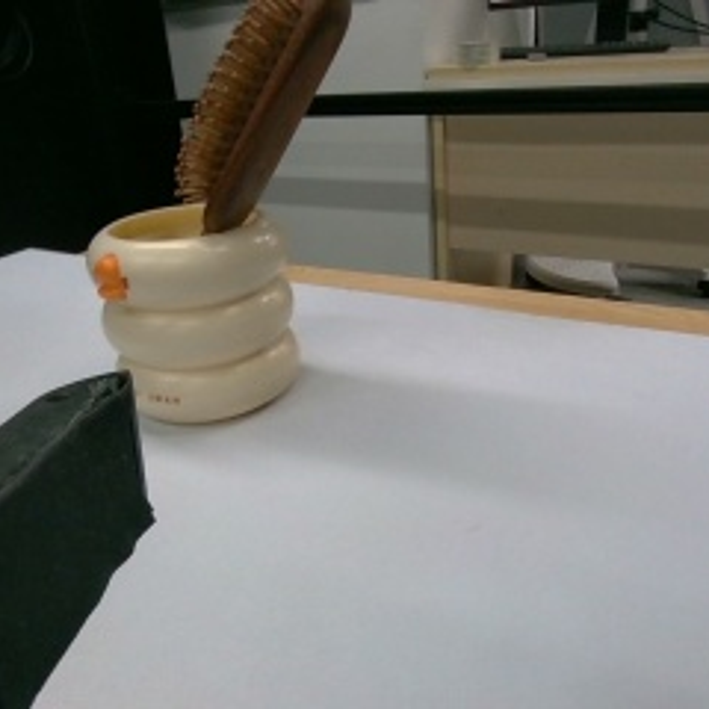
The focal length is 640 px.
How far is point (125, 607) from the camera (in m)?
0.230
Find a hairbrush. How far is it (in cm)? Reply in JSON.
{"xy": [261, 101], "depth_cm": 27.6}
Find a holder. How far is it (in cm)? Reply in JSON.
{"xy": [193, 314], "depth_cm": 31.4}
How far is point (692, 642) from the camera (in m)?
0.201
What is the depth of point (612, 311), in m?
0.498
